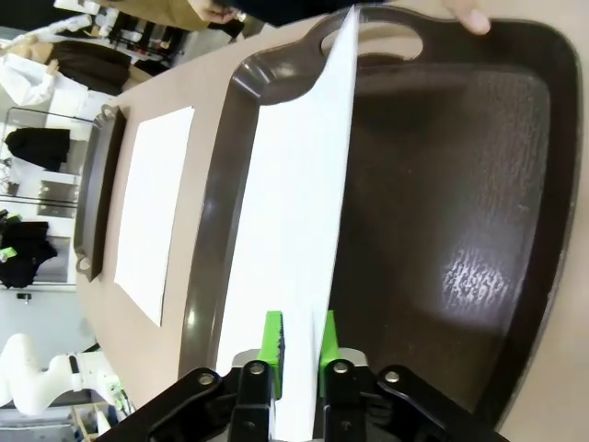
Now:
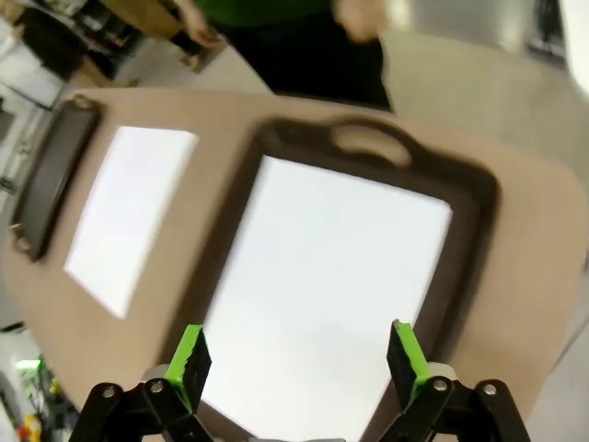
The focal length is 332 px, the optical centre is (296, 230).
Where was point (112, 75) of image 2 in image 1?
hidden
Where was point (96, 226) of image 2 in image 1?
[130, 232]
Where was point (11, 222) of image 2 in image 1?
[74, 244]
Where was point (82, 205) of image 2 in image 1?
[119, 214]
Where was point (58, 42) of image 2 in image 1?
[98, 65]
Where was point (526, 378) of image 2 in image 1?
out of view
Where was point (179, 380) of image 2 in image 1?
on the gripper
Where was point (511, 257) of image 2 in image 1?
out of view
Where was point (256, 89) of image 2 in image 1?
hidden
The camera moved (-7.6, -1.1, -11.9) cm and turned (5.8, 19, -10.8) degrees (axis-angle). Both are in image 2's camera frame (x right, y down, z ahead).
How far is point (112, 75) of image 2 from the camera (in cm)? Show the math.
Same point in image 1: hidden, so can't triangulate
Depth by eye ≈ 240.1 cm
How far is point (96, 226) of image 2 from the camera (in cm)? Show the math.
Same point in image 1: (130, 232)
Lens distortion: too large to triangulate
Depth by eye ≈ 51.3 cm
